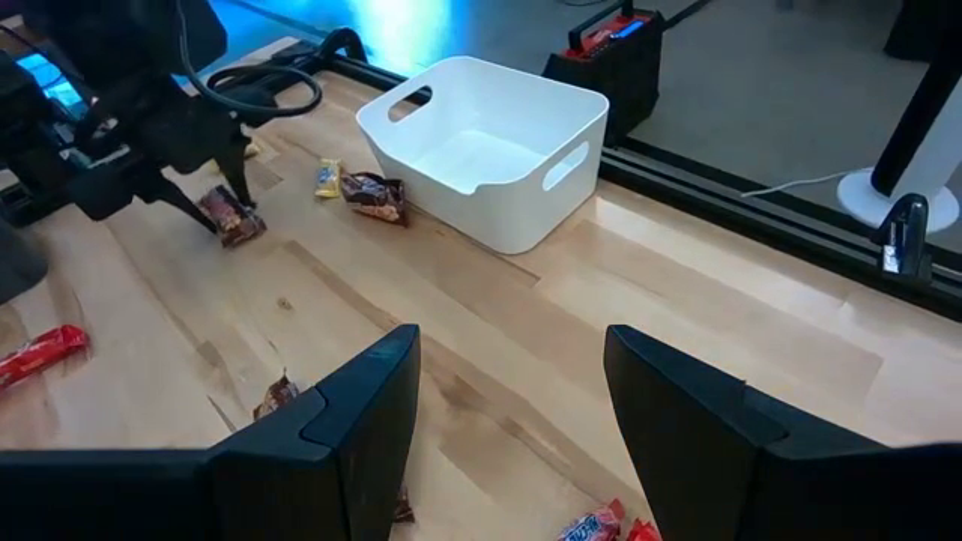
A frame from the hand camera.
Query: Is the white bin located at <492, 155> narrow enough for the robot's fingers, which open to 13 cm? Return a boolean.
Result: False
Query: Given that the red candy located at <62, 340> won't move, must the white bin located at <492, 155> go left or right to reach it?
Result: Left.
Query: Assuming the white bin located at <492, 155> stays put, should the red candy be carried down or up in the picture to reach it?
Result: Up.
